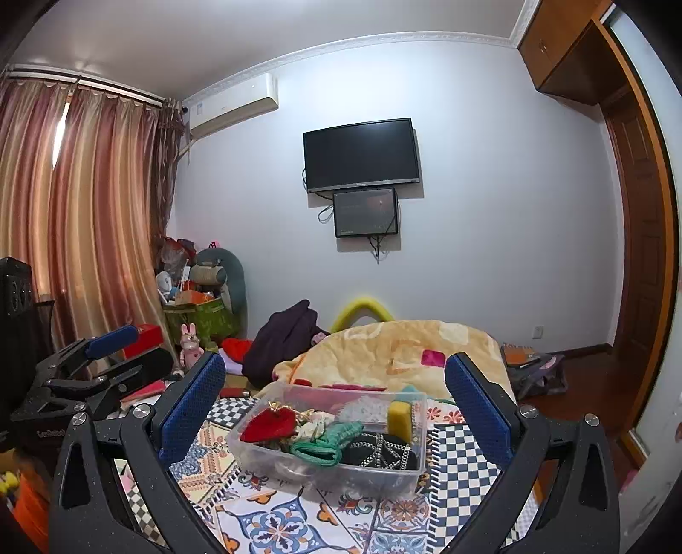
> the depth at the red velvet pouch at (269, 424)? (in mm) Leave out the unit.
321
> The yellow sponge at (400, 416) — depth? (in mm) Leave out the unit.
339
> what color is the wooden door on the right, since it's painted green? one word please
brown
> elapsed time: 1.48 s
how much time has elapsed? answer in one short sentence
1.48 s have elapsed.
> Distance from camera to pixel (265, 478): does it exceed 130 mm? True or false?
true
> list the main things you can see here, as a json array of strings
["robot gripper", "clear plastic bin", "red pouch", "yellow sponge", "green cloth item", "patterned tablecloth", "yellow blanket", "wall-mounted tv", "air conditioner", "striped curtains", "wooden door"]
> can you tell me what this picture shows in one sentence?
a robot gripper is open around a clear plastic bin of small soft items on a patterned cloth, in a room with striped curtains, a wall-mounted screen and an air conditioner.
